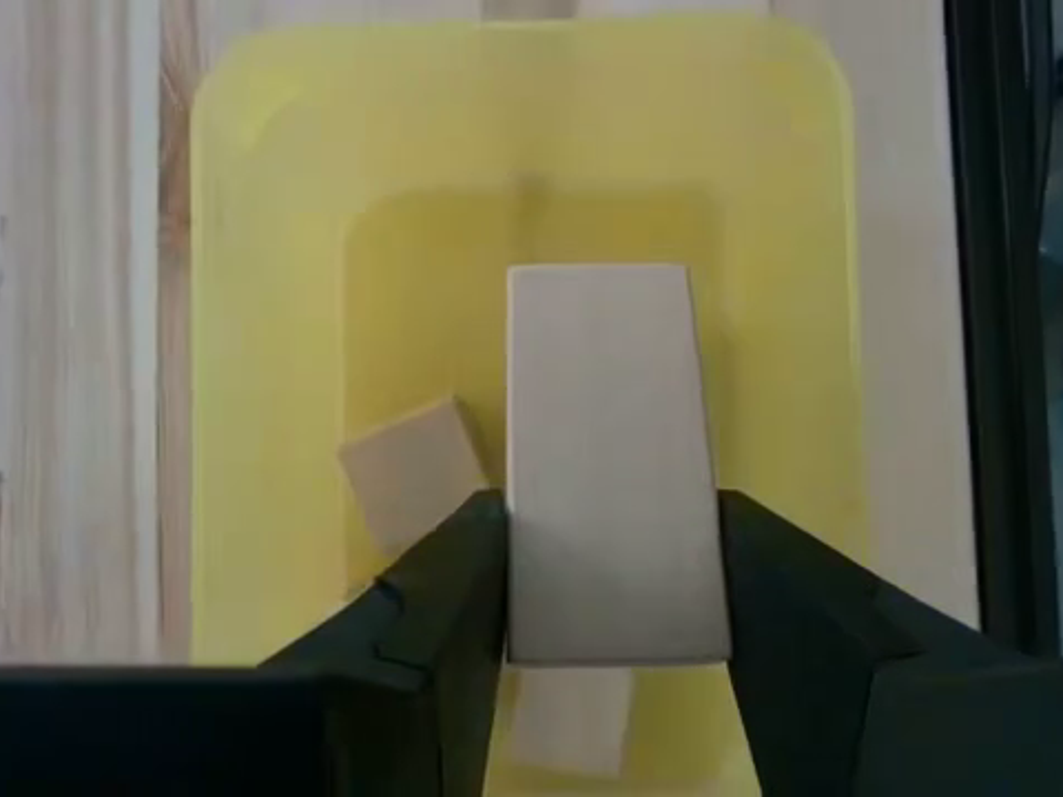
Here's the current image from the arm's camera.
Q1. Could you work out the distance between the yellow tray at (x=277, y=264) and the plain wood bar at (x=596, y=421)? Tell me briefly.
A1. About 0.136 metres.

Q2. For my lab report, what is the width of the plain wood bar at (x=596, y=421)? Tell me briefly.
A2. Approximately 0.028 metres.

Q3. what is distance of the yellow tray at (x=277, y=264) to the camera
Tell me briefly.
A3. About 0.202 metres from the camera.

